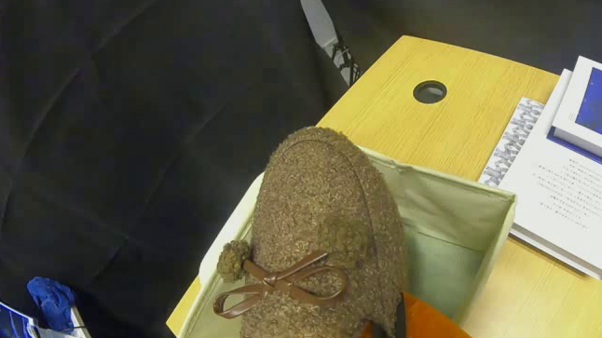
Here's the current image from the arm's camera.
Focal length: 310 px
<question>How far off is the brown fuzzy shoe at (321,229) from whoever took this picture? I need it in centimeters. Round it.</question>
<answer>Maybe 12 cm.</answer>
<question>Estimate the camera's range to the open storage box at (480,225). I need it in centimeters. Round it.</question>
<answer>The camera is 23 cm from the open storage box at (480,225).</answer>
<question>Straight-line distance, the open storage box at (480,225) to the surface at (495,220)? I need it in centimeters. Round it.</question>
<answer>Best guess: 3 cm.</answer>
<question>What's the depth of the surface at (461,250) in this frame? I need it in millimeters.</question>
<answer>Its depth is about 302 mm.</answer>
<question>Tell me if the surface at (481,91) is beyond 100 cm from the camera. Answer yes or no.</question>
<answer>no</answer>
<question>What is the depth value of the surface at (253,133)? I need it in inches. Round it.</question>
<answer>Looks like 33 in.</answer>
